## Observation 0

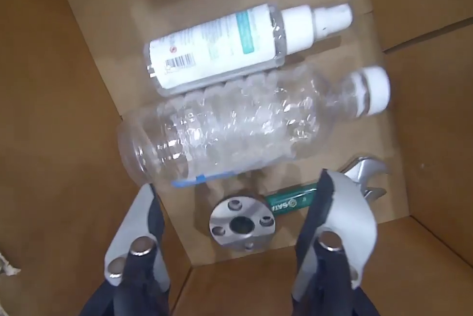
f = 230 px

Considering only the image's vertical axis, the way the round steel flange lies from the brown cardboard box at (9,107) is down.
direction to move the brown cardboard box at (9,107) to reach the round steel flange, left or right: right
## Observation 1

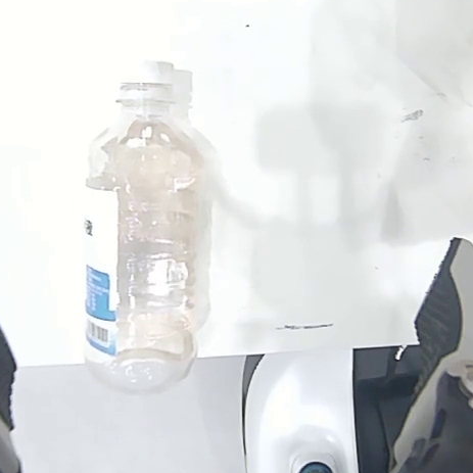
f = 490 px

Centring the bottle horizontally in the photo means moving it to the right.
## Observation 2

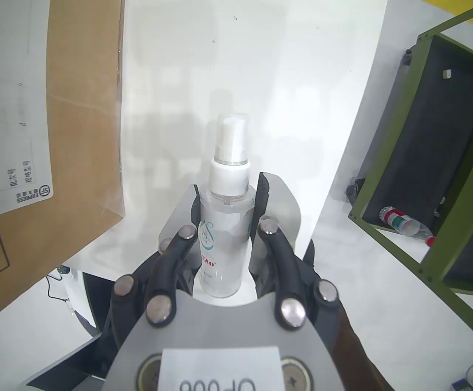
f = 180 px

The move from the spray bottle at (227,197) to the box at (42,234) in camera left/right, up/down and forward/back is 11.9 cm to the left, 2.4 cm down and 0.2 cm back.
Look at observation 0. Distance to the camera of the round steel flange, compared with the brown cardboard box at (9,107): farther.
